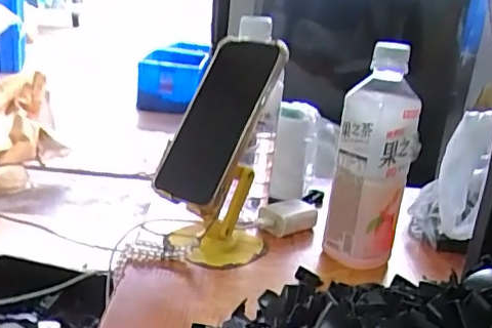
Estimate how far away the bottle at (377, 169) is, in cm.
53.7
